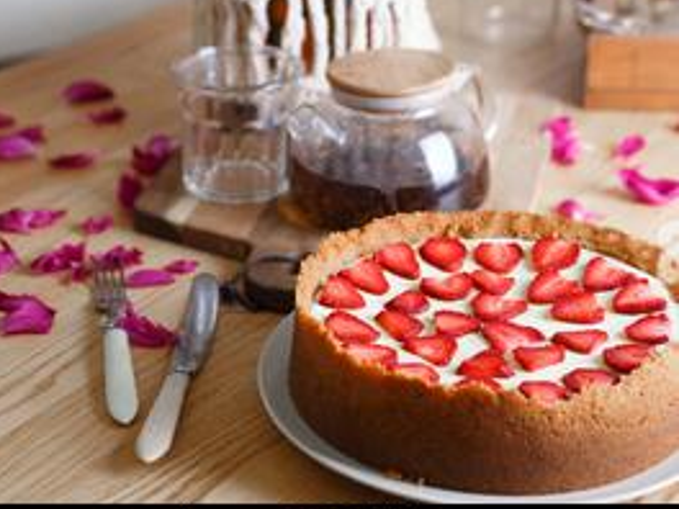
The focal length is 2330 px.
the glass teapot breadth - 0.15 m
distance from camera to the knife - 1.45 m
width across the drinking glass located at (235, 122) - 0.07 m
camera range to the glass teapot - 1.60 m
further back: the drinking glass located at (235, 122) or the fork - the drinking glass
